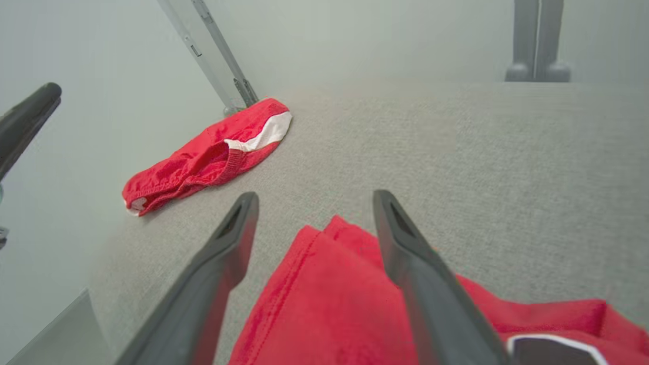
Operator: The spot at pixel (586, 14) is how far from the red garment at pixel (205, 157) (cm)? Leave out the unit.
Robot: 65.2
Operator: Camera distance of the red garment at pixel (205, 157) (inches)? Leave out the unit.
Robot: 16.1
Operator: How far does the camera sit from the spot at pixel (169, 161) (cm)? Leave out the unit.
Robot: 45.2
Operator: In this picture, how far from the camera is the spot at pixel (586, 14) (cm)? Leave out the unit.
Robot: 47.6
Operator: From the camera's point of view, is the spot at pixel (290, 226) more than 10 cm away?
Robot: yes
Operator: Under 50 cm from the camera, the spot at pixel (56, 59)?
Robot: no
